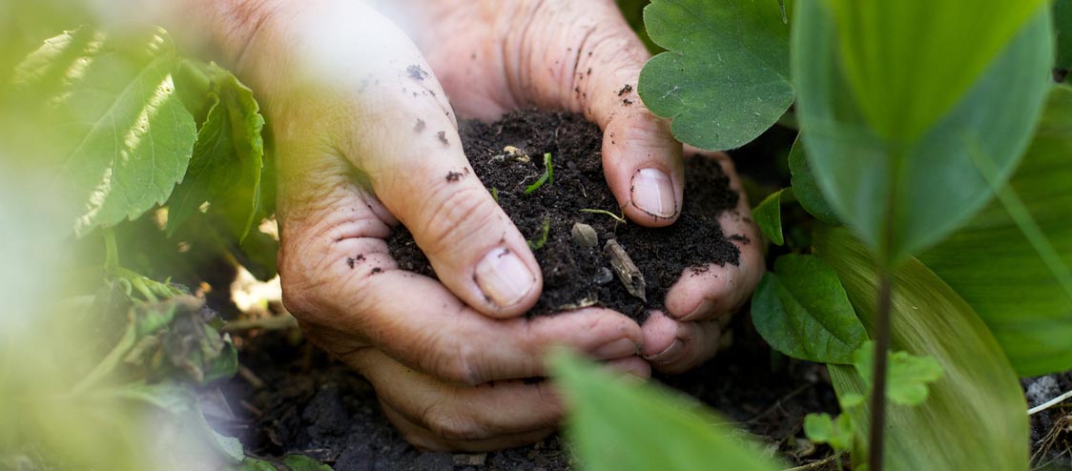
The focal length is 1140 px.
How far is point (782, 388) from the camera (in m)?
0.385
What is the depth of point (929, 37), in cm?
21.9
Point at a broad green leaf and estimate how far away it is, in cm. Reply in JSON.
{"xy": [111, 120], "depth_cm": 32.4}
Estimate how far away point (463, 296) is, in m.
0.313
